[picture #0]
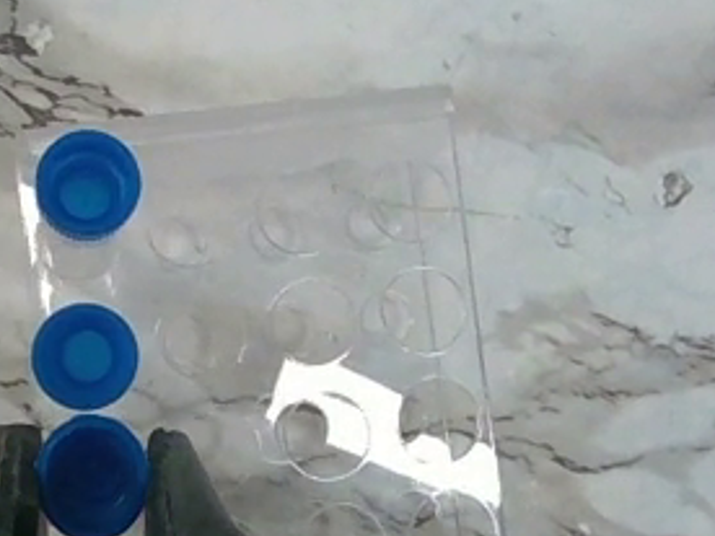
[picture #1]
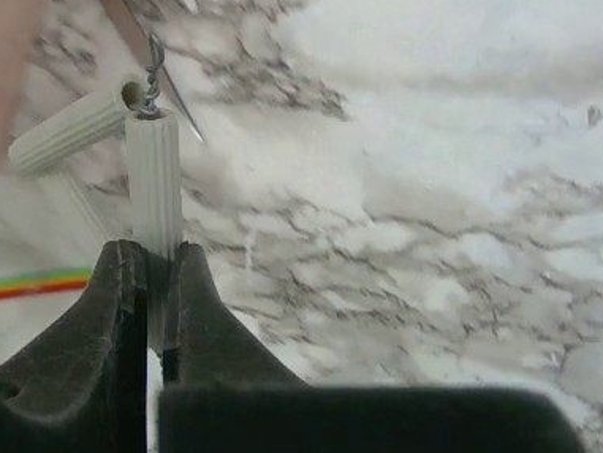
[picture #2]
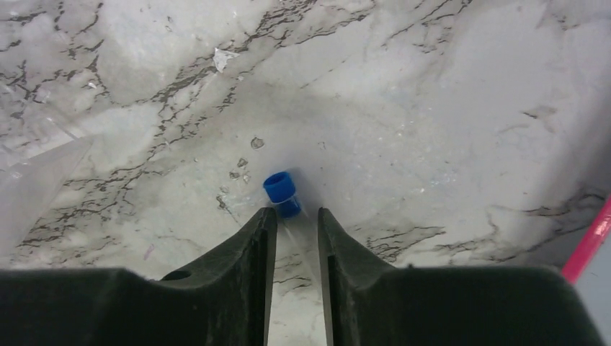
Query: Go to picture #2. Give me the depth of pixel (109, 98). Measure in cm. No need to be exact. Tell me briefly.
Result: I'd estimate 13cm.
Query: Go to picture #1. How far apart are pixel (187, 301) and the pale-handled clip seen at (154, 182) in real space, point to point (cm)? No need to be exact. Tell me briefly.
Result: 4cm
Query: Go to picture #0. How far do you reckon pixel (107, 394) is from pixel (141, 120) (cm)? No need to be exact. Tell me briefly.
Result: I'd say 10cm.
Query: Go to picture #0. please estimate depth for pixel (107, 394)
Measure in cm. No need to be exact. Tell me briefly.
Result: 13cm from the camera.
